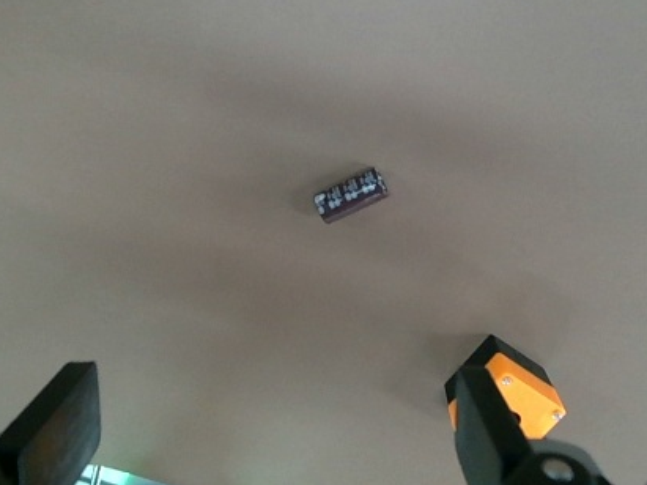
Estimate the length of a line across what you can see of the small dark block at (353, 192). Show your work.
True span ≈ 6.3 cm
Endpoints: (318, 210), (382, 179)
Span in pixels = √((382 - 318)² + (210 - 179)²) = 71 px
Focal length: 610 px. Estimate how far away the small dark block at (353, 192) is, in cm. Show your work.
Depth = focal length × true span / span in pixels = 610 × 6.3 / 71 = 54.1 cm
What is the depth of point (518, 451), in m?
0.115
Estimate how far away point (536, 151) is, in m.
0.544
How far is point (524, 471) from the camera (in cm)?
10.6
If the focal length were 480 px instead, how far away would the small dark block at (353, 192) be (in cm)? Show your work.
Depth = focal length × true span / span in pixels = 480 × 6.3 / 71 = 42.6 cm
